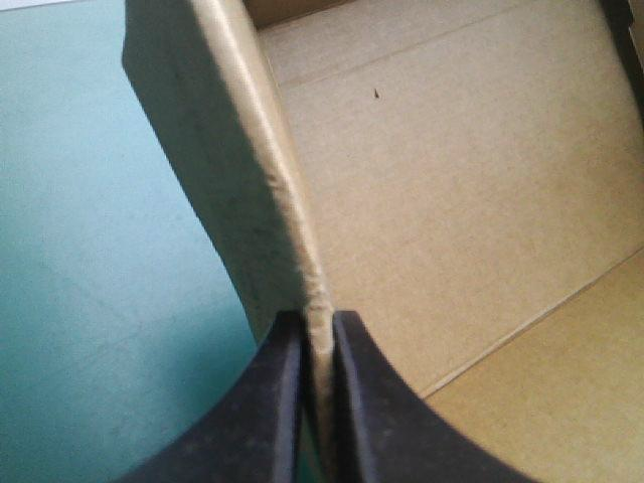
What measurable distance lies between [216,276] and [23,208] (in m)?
0.15

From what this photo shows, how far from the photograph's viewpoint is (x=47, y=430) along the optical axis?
1.011 ft

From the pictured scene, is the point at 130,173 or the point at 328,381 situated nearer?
the point at 328,381

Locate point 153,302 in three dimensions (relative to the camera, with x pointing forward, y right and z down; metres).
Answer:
(0.362, -0.119, 0.062)

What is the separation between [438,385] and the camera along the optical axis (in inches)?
7.83

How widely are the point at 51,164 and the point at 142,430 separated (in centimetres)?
21.5

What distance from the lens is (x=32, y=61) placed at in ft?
1.44

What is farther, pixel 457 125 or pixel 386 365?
pixel 457 125

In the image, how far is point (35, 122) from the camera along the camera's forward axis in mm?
409

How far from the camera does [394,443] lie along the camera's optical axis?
6.7 cm

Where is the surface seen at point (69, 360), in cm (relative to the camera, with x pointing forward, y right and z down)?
(33.0, -16.3, 9.4)

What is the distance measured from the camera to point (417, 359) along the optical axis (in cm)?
19.6

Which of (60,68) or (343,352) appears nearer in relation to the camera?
(343,352)

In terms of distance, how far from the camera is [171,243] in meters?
0.39

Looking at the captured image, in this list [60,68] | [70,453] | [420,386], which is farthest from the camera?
[60,68]

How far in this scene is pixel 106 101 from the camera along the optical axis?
1.442 feet

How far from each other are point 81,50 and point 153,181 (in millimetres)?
156

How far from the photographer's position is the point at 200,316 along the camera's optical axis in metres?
0.37

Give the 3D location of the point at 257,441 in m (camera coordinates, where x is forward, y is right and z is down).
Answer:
(0.067, -0.008, 0.030)

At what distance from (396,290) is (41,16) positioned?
45.2 centimetres

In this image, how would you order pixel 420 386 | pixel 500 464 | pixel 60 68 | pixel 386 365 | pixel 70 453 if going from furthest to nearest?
pixel 60 68, pixel 70 453, pixel 420 386, pixel 386 365, pixel 500 464

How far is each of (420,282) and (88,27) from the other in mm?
433
